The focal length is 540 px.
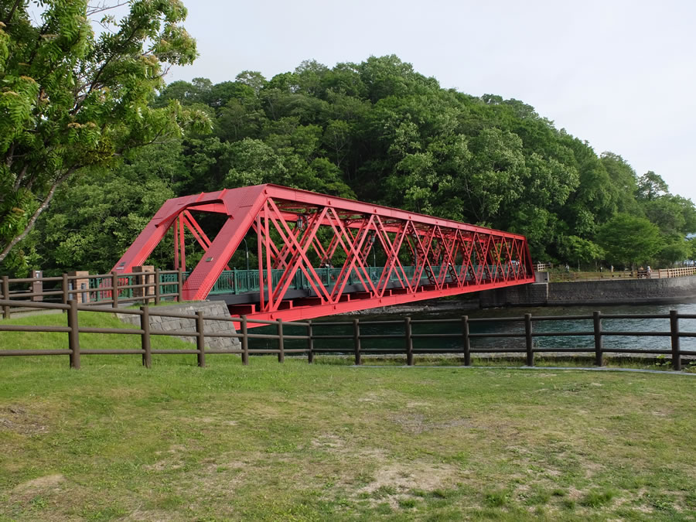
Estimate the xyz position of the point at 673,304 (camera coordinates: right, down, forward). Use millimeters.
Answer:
(29559, 3937, 48750)

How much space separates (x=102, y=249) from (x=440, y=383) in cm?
3918

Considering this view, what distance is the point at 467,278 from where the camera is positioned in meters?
51.8

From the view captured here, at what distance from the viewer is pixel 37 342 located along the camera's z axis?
474 inches

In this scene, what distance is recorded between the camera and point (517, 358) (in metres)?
13.2

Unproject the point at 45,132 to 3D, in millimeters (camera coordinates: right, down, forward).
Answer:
(-5323, -2257, 9430)

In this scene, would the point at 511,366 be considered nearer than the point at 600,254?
Yes

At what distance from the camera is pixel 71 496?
14.3 feet

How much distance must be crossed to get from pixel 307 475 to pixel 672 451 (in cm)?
380

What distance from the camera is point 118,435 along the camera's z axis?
5.80 meters

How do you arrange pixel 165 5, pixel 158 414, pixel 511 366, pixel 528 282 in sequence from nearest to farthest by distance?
pixel 158 414 → pixel 165 5 → pixel 511 366 → pixel 528 282

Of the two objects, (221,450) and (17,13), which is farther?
(17,13)

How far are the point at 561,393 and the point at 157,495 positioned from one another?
6470 millimetres

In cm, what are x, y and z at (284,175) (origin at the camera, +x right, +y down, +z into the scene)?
(-600, -801, 5047)

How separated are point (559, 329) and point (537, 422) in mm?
31045

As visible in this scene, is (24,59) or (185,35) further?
(185,35)

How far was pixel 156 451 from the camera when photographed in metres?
5.47

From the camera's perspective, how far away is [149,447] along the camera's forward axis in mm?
5539

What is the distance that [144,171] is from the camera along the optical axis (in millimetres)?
51500

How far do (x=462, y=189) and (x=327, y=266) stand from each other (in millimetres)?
37432

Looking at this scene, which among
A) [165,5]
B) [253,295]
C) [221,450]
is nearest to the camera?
[221,450]

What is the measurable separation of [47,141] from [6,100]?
2292 mm

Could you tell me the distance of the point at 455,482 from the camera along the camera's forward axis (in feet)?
15.9
